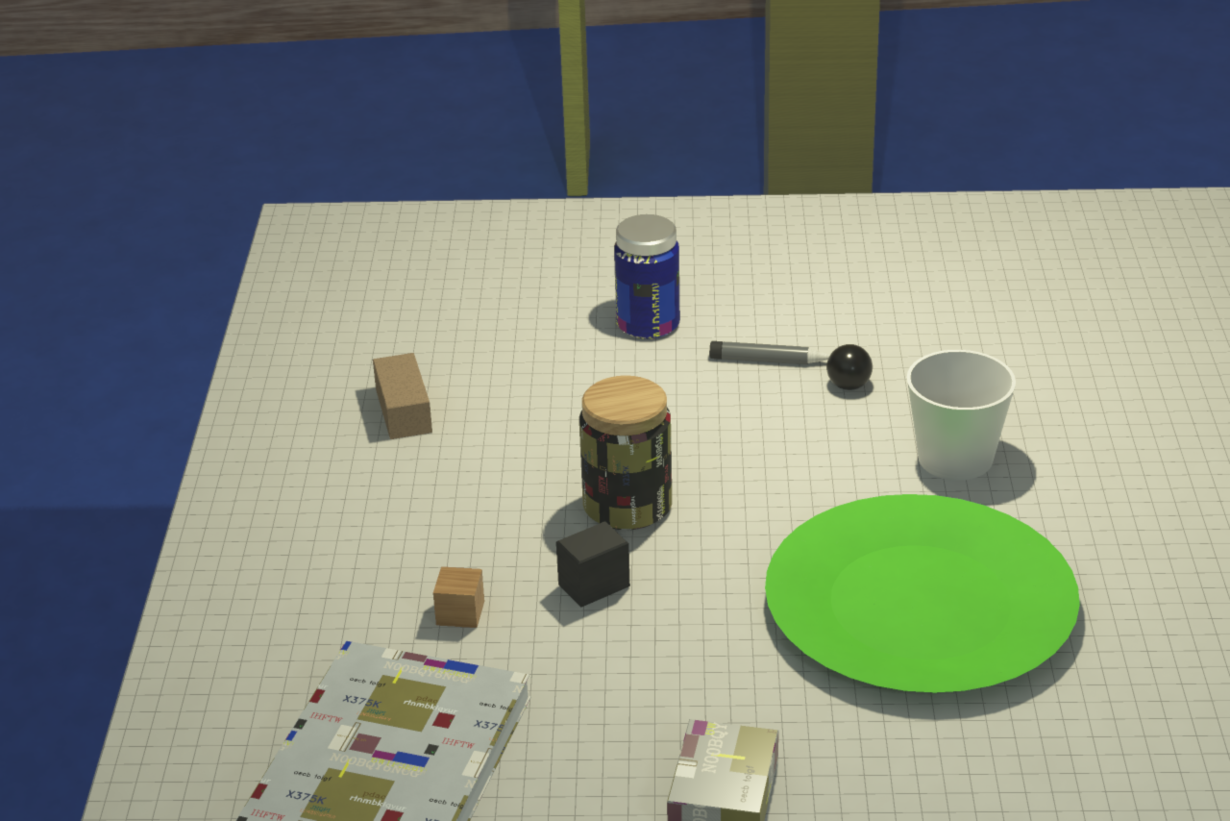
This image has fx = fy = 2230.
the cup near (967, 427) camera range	187 cm
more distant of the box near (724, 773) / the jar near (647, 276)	The jar
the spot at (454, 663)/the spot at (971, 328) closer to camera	The spot at (454, 663)
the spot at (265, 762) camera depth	165 cm
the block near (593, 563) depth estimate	177 cm
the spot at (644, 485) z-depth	184 cm
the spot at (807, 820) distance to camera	159 cm
